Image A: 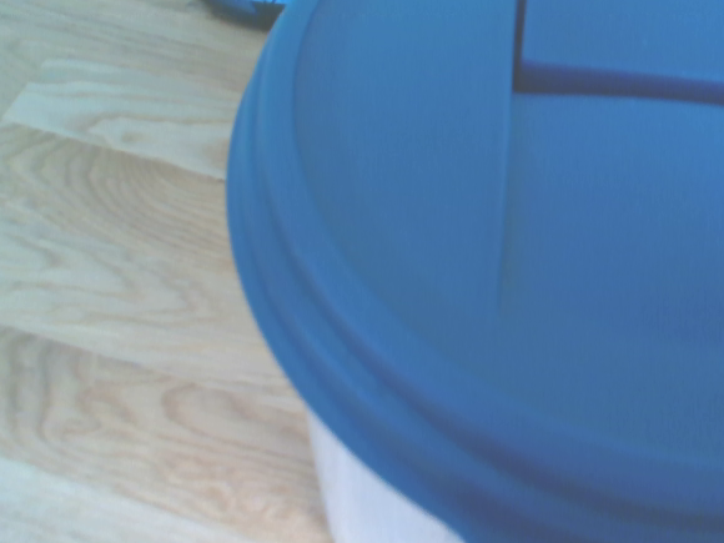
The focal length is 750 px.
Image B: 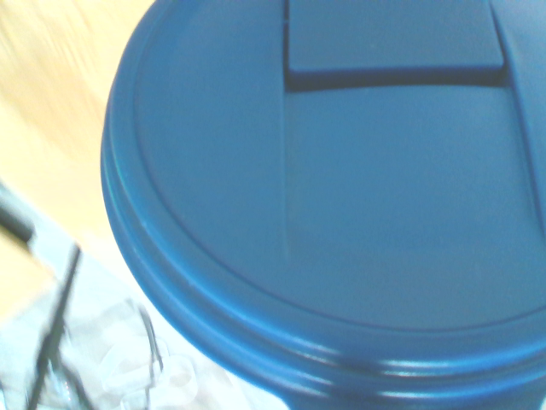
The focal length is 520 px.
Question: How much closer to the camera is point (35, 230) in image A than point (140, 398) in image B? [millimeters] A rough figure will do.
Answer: 1029

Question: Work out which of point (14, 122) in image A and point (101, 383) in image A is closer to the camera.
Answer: point (101, 383) in image A

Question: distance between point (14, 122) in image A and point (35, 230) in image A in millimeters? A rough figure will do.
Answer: 69

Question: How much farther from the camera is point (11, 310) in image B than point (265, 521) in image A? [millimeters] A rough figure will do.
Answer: 221

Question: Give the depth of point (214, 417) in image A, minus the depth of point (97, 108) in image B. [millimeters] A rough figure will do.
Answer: -50

